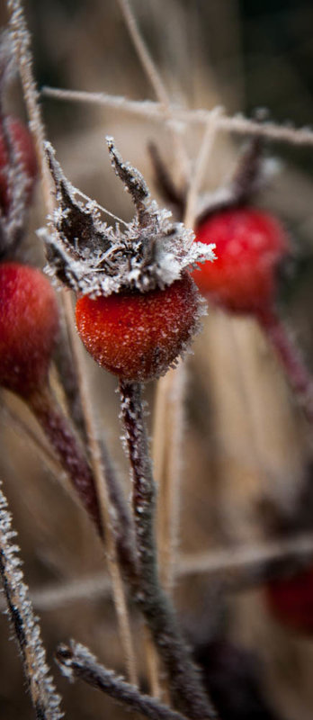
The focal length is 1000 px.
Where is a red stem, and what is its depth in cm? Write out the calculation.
Location: (66, 449)
Opposite edges: (37, 390), (102, 535)
Size in the image = √((102 - 37)² + (535 - 390)²) = 159 px
True size ≈ 1.9 cm
Depth = focal length · true size / size in the image = 1000 · 1.9 / 159 = 11.9 cm
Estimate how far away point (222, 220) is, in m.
0.152
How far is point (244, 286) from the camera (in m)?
0.150
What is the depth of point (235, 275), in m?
0.149
